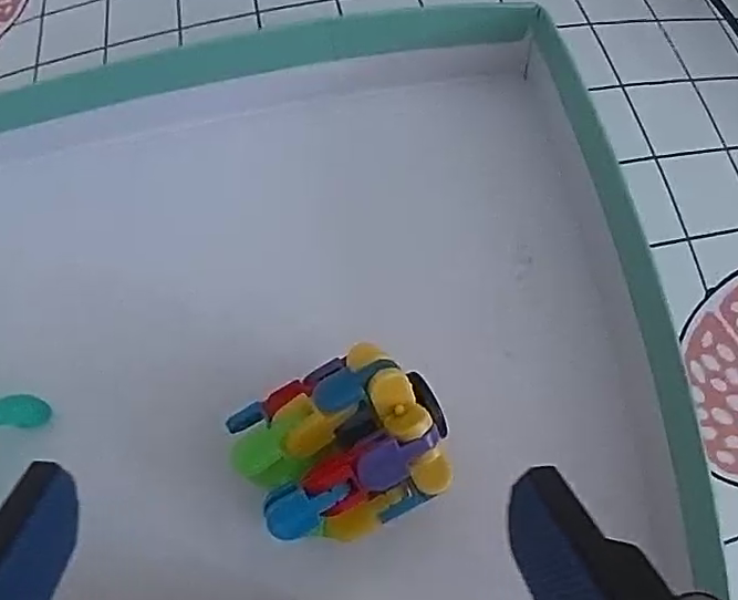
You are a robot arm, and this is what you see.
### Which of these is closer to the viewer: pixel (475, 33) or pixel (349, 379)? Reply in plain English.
Measured from the camera, the closer of pixel (475, 33) and pixel (349, 379) is pixel (349, 379).

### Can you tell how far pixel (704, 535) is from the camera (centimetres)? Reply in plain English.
The estimated depth of pixel (704, 535) from the camera is 13.7 cm.

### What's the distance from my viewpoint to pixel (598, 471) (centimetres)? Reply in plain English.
Relative to the camera, pixel (598, 471) sits at a depth of 16.6 cm.

